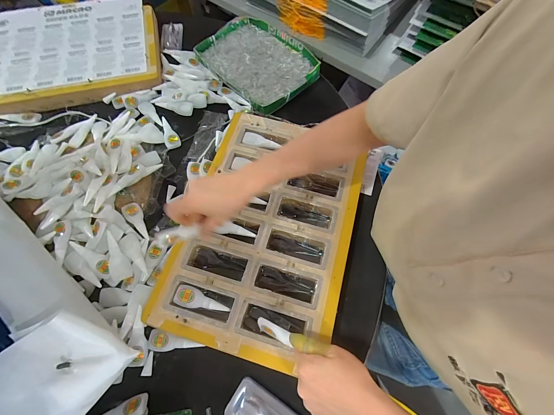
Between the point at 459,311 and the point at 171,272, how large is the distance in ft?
1.24

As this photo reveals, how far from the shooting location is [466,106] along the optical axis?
0.20 meters

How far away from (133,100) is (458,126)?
64.4cm

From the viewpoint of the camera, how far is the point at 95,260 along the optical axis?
0.42 m

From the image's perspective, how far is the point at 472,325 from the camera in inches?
8.07

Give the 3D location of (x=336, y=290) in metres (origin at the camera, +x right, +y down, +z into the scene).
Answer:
(0.093, 0.130, 0.401)

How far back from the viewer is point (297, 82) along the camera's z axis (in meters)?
0.61

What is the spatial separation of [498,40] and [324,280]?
1.093ft

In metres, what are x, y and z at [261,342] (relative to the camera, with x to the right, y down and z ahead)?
(-0.022, 0.197, 0.372)

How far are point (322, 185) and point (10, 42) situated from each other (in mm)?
841

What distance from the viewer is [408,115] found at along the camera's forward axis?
0.928 feet

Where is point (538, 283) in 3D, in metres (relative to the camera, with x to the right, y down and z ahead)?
(0.166, 0.048, 0.163)

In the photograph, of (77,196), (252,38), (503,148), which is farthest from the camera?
(252,38)

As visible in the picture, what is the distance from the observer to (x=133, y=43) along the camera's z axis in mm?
653

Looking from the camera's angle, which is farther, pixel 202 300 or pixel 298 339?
pixel 202 300

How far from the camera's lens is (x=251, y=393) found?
0.36 metres

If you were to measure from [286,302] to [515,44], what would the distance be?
14.44 inches

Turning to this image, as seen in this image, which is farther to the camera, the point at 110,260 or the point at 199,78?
the point at 199,78

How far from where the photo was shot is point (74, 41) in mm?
639

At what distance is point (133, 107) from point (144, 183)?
0.701ft

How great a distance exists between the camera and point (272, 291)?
0.40m

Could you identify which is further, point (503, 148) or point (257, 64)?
point (257, 64)

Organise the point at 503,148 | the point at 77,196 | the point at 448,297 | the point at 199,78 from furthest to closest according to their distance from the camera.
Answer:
the point at 199,78
the point at 77,196
the point at 448,297
the point at 503,148
